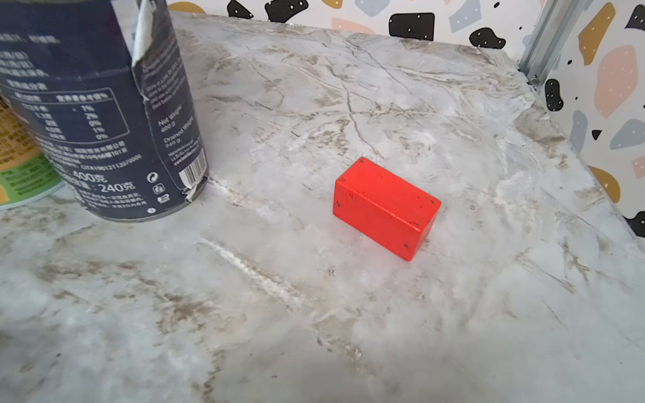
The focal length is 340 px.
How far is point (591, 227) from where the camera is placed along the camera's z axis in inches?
8.69

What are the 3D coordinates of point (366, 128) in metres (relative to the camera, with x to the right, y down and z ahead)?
(0.038, -0.055, 0.283)

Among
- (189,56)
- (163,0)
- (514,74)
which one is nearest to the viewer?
(163,0)

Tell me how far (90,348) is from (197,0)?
14.39 inches

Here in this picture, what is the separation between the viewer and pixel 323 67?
0.341m

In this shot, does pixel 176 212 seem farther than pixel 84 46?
Yes

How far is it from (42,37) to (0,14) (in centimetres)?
1.1

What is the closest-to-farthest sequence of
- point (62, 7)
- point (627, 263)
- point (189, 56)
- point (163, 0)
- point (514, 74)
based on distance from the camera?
point (62, 7) < point (163, 0) < point (627, 263) < point (189, 56) < point (514, 74)

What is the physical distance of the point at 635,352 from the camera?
0.526ft

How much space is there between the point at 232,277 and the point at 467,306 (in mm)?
132

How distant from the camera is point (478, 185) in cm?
24.5

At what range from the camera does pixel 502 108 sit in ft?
1.048

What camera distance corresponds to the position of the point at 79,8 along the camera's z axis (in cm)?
14.1

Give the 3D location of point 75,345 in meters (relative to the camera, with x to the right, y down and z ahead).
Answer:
(-0.108, 0.061, 0.163)

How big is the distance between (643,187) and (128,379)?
0.415 meters

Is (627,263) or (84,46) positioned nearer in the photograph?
(84,46)

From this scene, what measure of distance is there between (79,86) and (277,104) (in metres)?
0.157

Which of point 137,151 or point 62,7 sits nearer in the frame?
point 62,7

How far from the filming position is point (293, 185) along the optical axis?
9.28 inches

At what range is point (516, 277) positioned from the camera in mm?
191

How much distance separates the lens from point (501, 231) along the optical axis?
0.215m

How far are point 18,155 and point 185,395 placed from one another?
0.502ft

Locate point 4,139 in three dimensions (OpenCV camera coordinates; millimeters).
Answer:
(-159, -27, 202)
